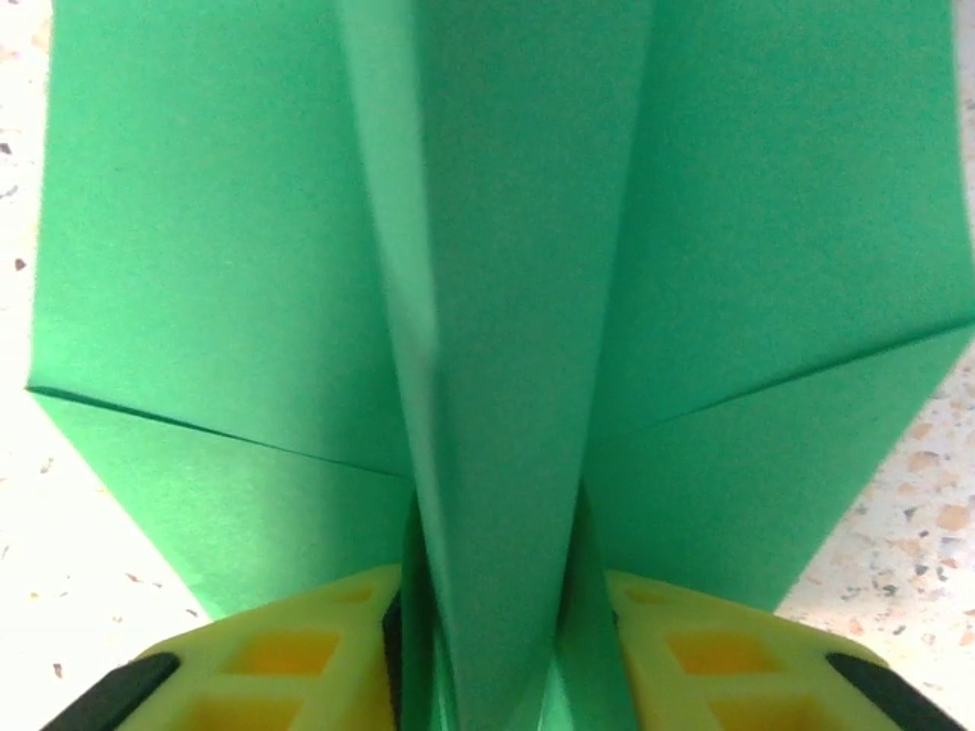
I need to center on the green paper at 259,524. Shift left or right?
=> Left
